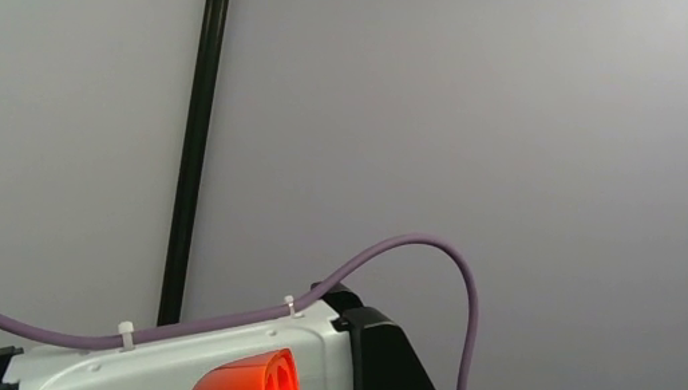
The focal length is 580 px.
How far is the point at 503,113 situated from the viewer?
840 millimetres

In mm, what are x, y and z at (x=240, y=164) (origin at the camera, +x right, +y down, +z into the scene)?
(-185, -55, 1052)

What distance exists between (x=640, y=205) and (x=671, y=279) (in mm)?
102

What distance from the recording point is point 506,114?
83.8 centimetres

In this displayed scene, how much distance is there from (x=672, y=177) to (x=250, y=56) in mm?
699

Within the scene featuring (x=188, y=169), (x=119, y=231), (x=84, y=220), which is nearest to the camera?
(x=84, y=220)

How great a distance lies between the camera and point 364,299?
3.074ft

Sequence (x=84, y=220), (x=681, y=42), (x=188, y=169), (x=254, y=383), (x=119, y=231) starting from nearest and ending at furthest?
(x=254, y=383)
(x=681, y=42)
(x=84, y=220)
(x=119, y=231)
(x=188, y=169)

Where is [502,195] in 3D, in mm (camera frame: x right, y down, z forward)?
(230, 0, 840)

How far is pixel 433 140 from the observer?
2.911 ft

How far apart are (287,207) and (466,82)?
365mm

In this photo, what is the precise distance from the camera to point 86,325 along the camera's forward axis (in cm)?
95.5

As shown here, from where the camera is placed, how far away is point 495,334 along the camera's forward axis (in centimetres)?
84.2

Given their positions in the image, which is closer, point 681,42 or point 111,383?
point 111,383

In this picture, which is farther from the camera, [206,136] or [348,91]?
[206,136]

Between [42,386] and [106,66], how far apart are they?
2.312ft

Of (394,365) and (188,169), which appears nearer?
(394,365)

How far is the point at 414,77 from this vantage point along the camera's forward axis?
2.958 ft

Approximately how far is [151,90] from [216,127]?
14.0 centimetres

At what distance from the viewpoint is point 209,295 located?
1081 mm

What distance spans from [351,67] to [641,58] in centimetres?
42.7

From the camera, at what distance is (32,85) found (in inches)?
30.91

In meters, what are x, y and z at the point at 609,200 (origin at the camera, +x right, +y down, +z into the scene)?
(0.358, 0.007, 0.774)
